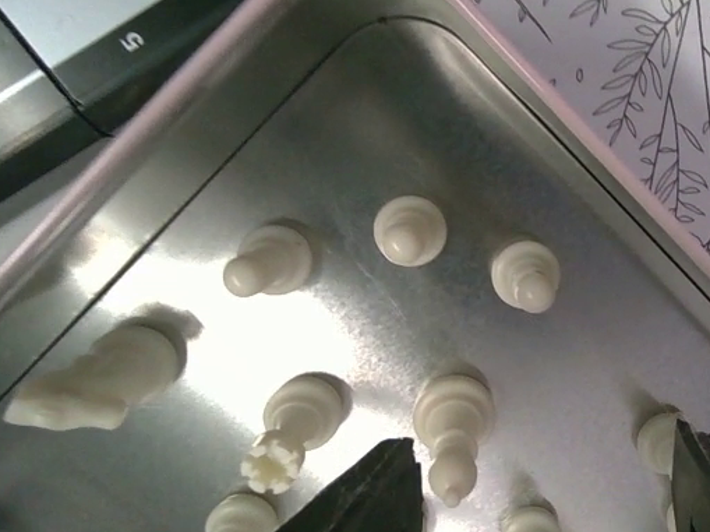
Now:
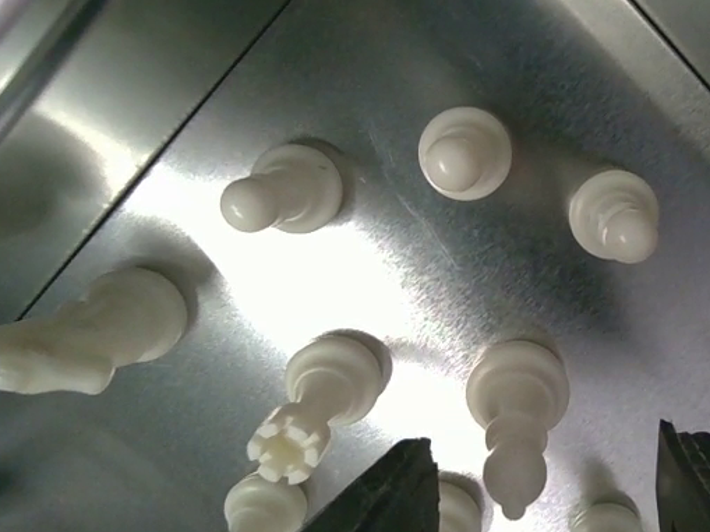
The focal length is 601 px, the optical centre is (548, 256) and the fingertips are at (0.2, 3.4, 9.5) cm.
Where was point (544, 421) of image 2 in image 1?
[476, 438]
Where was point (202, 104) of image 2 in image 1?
[197, 193]
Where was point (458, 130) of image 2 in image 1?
[405, 213]
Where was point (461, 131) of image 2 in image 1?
[407, 214]
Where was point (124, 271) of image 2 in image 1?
[126, 329]
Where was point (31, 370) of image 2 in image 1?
[65, 411]
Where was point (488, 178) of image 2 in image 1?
[429, 249]
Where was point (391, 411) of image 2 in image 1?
[349, 437]
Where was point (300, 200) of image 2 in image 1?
[281, 269]
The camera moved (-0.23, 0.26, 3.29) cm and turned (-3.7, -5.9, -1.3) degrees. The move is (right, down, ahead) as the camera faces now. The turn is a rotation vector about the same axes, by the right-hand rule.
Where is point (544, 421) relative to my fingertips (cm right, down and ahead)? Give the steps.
Match in image 1: (476, 438)
Lens distortion: small
Without the rotation = (476, 438) rotated by (3.7, 5.9, 1.3) degrees = (535, 394)
Disparity in y = 394 − 421 = -27 px
Pixels from centre = 394 − 256 = 138 px
Depth = (focal length × move down − pixels from centre × move ahead) / disparity = (601 × 0.26 − 138 × 3.29) / (-27) = (156.26 − 454.02) / (-27) = -297.76 / (-27) = 11.0 cm
Right of the camera = (x − centre x) × depth / focal length = (544 − 548) × 11.0 / 601 = -0.1 cm
Down from the camera = (y − centre y) × depth / focal length = (421 − 256) × 11.0 / 601 = 3.0 cm
Offset = (right, down, depth) − fingertips = (-0.1, 3.0, 11.0) − (0.2, 3.4, 9.5) = (-0.3, -0.4, 1.5) cm
Between the fingers? maybe
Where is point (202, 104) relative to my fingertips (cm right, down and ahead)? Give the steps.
Match in image 1: (197, 193)
Lens distortion: small
Without the rotation = (197, 193) rotated by (3.7, 5.9, 1.3) degrees = (275, 151)
Disparity in x = 275 − 202 = 73 px
Pixels from centre = 275 − 548 = -273 px
Depth = (focal length × move right − pixels from centre × move ahead) / disparity = (601 × (-0.23) − (-273) × 3.29) / 73 = (-138.23 − (-898.17)) / 73 = 759.94 / 73 = 10.4 cm
Right of the camera = (x − centre x) × depth / focal length = (202 − 548) × 10.4 / 601 = -6.0 cm
Down from the camera = (y − centre y) × depth / focal length = (104 − 256) × 10.4 / 601 = -2.6 cm
Offset = (right, down, depth) − fingertips = (-6.0, -2.6, 10.4) − (0.2, 3.4, 9.5) = (-6.2, -6.0, 0.9) cm
Between the fingers? no
